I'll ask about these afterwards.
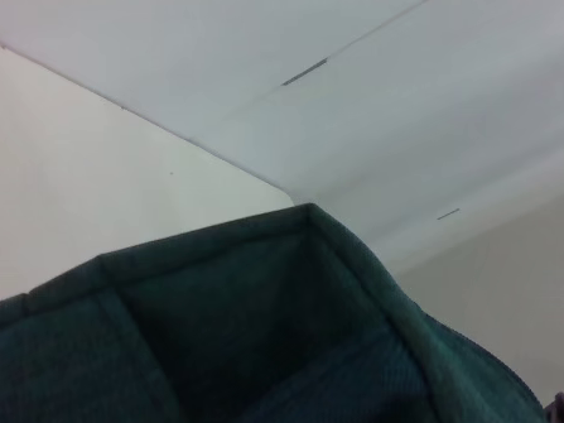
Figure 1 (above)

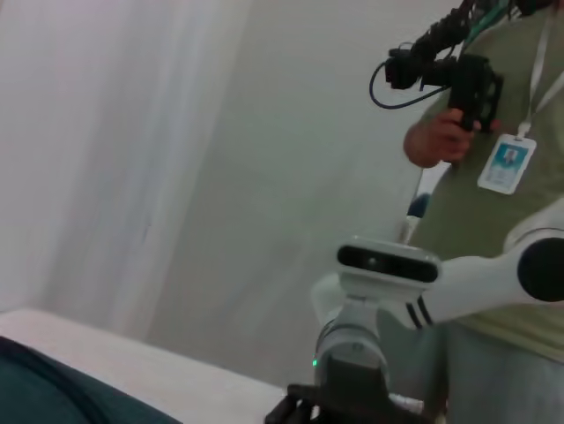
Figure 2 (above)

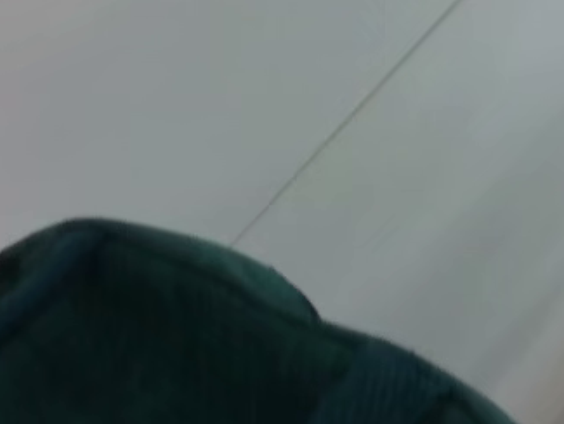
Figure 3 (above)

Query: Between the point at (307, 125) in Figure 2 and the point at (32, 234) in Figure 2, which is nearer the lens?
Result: the point at (32, 234) in Figure 2
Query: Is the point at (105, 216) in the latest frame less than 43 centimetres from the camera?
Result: no
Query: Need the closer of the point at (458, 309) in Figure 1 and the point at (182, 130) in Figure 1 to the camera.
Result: the point at (182, 130) in Figure 1
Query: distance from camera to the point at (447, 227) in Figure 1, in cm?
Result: about 136.3 centimetres
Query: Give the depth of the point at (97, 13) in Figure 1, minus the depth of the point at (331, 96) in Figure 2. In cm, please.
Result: -113.3 centimetres
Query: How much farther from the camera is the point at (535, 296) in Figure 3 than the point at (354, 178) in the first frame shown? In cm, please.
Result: 16.3 centimetres
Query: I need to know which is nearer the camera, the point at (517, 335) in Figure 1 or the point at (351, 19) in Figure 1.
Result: the point at (351, 19) in Figure 1
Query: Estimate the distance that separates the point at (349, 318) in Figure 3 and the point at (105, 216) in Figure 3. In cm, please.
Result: about 31.4 centimetres
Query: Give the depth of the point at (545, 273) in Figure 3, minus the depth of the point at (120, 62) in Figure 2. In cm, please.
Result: 22.6 centimetres
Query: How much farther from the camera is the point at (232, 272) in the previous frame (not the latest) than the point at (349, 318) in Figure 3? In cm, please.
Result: 79.7 centimetres
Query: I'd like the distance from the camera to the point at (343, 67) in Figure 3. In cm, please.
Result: about 60.9 centimetres
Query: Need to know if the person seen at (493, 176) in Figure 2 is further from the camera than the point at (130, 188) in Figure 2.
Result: no
